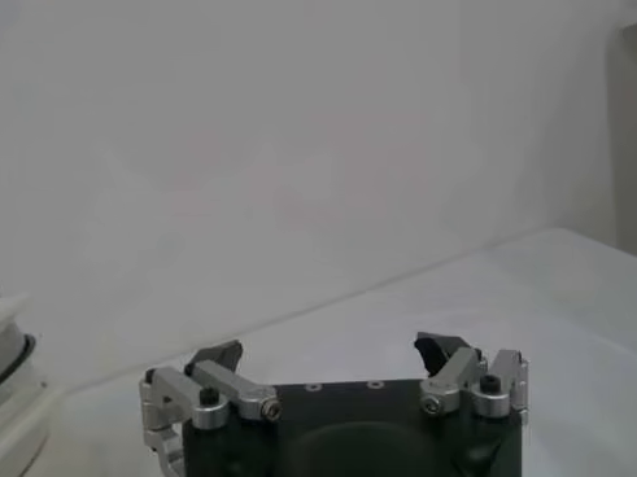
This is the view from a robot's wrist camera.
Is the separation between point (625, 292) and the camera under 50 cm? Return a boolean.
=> True
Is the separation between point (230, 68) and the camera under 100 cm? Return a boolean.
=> True
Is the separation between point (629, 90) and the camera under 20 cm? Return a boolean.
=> False
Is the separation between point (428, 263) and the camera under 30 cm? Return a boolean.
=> False
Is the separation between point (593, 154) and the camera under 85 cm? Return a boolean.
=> True
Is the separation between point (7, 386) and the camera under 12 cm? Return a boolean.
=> False
